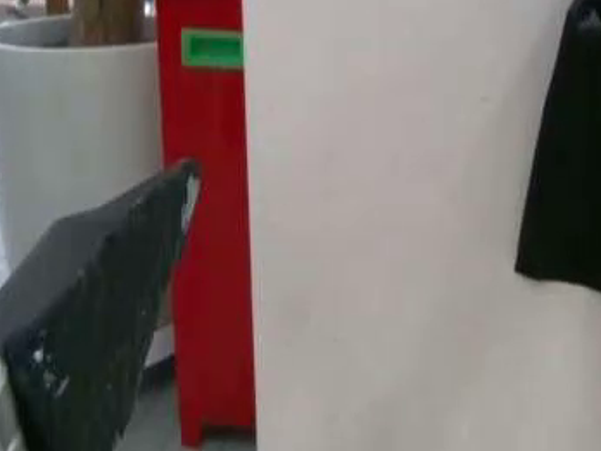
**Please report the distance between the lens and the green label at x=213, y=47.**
around 80 cm

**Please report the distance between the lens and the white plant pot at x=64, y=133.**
around 90 cm

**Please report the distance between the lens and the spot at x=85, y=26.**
around 100 cm

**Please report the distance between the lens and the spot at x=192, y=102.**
around 82 cm

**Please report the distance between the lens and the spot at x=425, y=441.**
around 72 cm

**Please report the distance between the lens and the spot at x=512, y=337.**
around 66 cm

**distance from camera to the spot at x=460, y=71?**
around 59 cm

